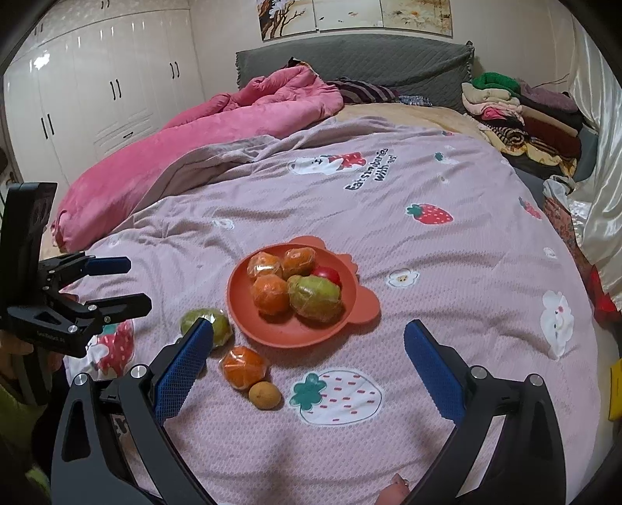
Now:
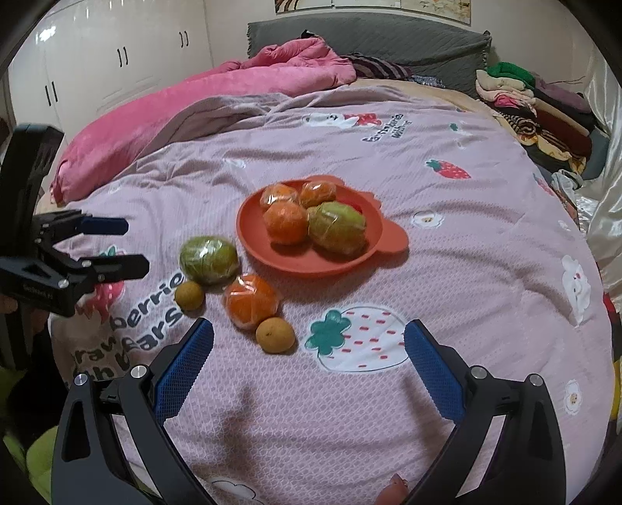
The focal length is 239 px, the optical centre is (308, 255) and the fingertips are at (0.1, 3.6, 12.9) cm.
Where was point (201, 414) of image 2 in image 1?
[209, 457]
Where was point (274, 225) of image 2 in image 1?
[259, 299]
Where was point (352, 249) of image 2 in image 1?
[328, 318]
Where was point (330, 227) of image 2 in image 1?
[306, 303]
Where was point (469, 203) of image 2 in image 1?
[446, 255]
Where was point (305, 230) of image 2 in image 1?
[287, 302]
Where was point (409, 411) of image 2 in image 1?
[373, 456]
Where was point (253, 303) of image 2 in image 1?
[244, 372]
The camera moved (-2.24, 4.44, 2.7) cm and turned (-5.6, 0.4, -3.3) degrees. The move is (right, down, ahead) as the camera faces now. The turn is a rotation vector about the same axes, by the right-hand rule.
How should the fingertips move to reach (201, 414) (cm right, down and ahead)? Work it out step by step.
Match in image 1: (209, 457)
Lens distortion: too large to triangulate
Depth by eye ~ 11.8 cm
Right of the camera ~ -7.0 cm
Down from the camera ~ 10.3 cm
Offset = (right, down, depth) - fingertips = (-7.0, 10.3, 11.8) - (0.1, 3.6, 12.9) = (-7.1, 6.7, -1.1) cm
Between the fingers? no
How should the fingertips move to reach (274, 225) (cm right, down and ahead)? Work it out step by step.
Match in image 1: (259, 299)
Lens distortion: small
With the camera's turn undone = (259, 299) rotated by (5.6, -0.4, 3.3) degrees = (256, 272)
Shift in y = 272 - 225 = 47 px
Pixels from centre = 272 - 255 = 17 px
Depth = (focal length * move down - pixels from centre * move ahead) / shift = (239 * 4.44 - 17 * 2.7) / 47 = (1061.16 - 45.9) / 47 = 1015.26 / 47 = 21.6 cm
Right of the camera = (x - centre x) * depth / focal length = (274 - 308) * 21.6 / 239 = -3.1 cm
Down from the camera = (y - centre y) * depth / focal length = (225 - 255) * 21.6 / 239 = -2.7 cm
Offset = (right, down, depth) - fingertips = (-3.1, -2.7, 21.6) - (0.1, 3.6, 12.9) = (-3.2, -6.3, 8.7) cm
Between the fingers? no
